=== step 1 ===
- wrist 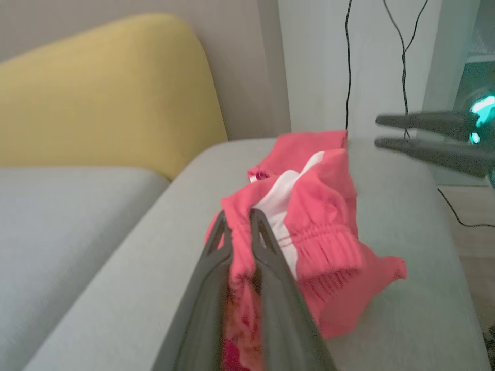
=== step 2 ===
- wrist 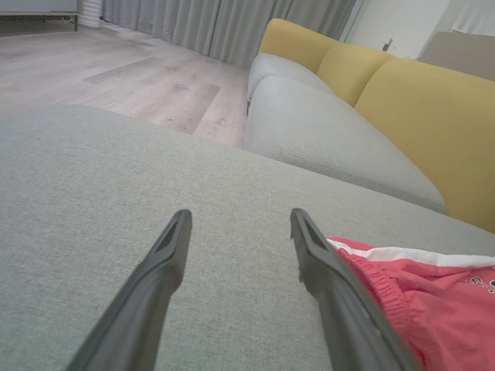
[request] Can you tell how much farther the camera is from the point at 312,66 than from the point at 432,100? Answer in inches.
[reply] 65.0 inches
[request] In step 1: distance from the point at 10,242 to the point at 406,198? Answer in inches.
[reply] 32.8 inches
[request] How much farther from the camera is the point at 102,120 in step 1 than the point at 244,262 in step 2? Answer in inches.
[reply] 18.6 inches
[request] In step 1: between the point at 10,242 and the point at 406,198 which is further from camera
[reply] the point at 10,242
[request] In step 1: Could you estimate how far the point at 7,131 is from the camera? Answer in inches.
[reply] 35.9 inches
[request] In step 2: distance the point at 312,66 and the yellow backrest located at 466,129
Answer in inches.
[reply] 82.9 inches
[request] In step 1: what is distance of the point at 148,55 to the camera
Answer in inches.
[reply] 24.2 inches
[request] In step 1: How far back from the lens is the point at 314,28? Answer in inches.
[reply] 37.1 inches
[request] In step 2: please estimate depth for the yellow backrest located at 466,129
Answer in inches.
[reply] 31.2 inches
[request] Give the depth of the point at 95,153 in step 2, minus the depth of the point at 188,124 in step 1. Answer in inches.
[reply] -16.1 inches
